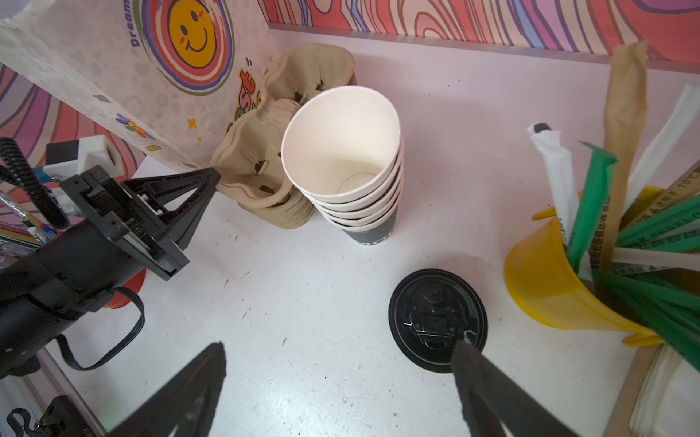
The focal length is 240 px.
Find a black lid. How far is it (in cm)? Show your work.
Position in the image: (436, 307)
Edges: (398, 345), (475, 292)
Size in the image = √((475 − 398)² + (345 − 292)²) = 93 px
True size ≈ 9.2 cm
Distance from the camera = focal length × true size / size in the image = 240 × 9.2 / 93 = 23.7 cm
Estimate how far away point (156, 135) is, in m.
0.27
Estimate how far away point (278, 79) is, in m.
0.33
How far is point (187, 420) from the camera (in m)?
0.07
